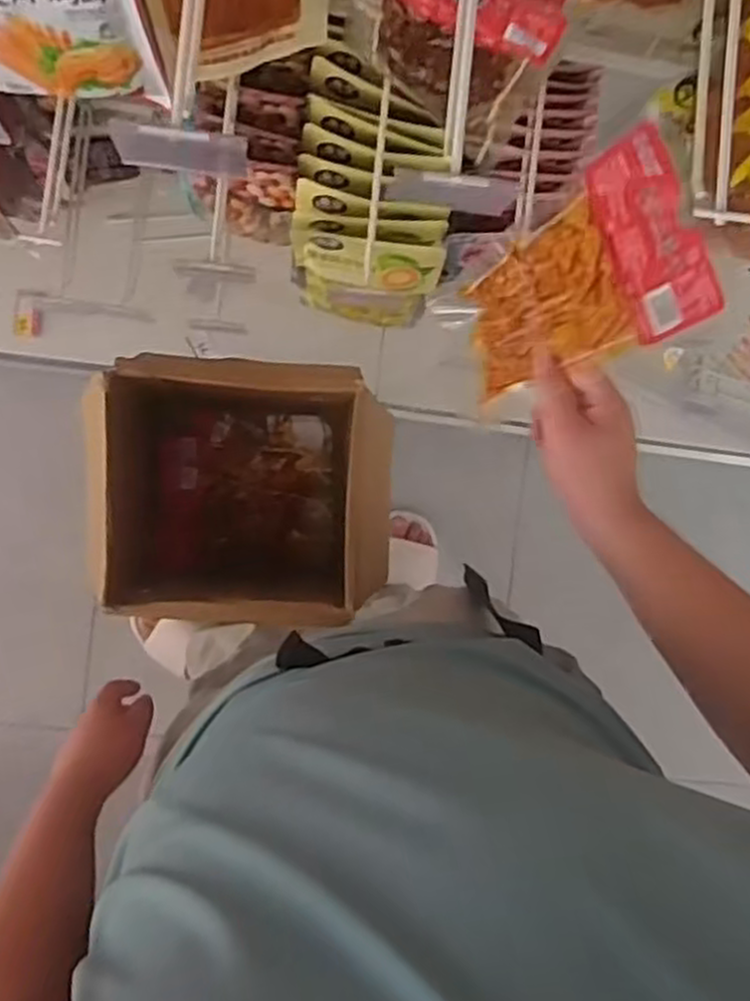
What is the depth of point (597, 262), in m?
0.59
